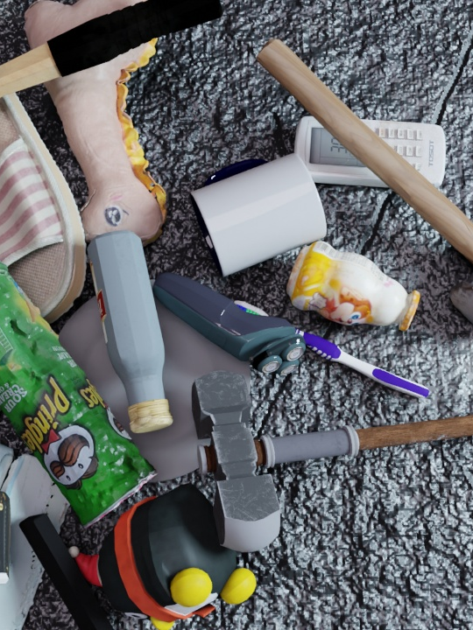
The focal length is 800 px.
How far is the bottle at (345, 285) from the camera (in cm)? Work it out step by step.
Edges: (292, 269), (415, 313)
True size across the view ≈ 11.2 cm
Size in pixels = √((415 − 292)² + (313 − 269)²) = 131 px
Distance = focal length × true size / size in pixels = 800 × 11.2 / 131 = 68.4 cm
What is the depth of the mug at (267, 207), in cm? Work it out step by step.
Edges: (205, 235), (317, 191)
True size across the view ≈ 10.7 cm
Size in pixels = √((317 − 205)² + (235 − 191)²) = 120 px
Distance = focal length × true size / size in pixels = 800 × 10.7 / 120 = 71.3 cm
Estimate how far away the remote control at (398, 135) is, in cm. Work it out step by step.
Edges: (294, 149), (445, 156)
True size across the view ≈ 14.0 cm
Size in pixels = √((445 − 294)² + (156 − 149)²) = 151 px
Distance = focal length × true size / size in pixels = 800 × 14.0 / 151 = 74.2 cm
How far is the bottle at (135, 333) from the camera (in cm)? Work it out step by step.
Edges: (111, 232), (153, 431)
True size across the view ≈ 16.9 cm
Size in pixels = √((153 − 111)² + (431 − 232)²) = 203 px
Distance = focal length × true size / size in pixels = 800 × 16.9 / 203 = 66.6 cm
